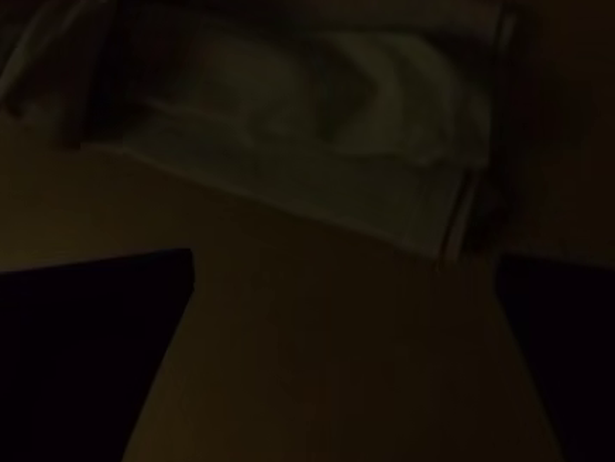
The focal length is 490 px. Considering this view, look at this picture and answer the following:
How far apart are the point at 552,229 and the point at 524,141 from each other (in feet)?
0.165

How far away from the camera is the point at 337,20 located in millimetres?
270

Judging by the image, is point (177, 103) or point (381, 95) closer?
point (381, 95)

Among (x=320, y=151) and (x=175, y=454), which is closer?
(x=320, y=151)

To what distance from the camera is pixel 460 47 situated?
248 millimetres

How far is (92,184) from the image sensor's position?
32.4cm

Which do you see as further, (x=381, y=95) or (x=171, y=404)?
(x=171, y=404)

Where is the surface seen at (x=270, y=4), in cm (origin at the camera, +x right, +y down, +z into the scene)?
(-2.5, -14.1, 28.2)

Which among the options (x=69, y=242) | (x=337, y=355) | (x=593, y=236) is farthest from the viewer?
(x=69, y=242)

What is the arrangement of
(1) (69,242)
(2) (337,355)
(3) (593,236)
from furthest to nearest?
1. (1) (69,242)
2. (2) (337,355)
3. (3) (593,236)

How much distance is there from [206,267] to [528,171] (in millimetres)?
193

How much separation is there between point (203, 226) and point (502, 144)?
18.1cm

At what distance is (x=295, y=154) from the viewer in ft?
0.871

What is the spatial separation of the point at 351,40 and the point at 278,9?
6.1cm

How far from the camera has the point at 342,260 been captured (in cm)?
26.7

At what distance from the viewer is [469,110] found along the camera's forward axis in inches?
8.46

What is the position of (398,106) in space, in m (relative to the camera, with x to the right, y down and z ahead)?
(0.045, -0.061, 0.230)

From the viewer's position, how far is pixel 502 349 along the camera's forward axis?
23.8 centimetres

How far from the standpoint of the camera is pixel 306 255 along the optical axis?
0.897ft

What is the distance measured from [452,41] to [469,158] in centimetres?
8.1

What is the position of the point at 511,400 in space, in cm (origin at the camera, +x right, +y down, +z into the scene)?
(10.6, 9.5, 23.4)

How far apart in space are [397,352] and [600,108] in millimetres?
175

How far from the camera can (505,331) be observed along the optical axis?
238 mm
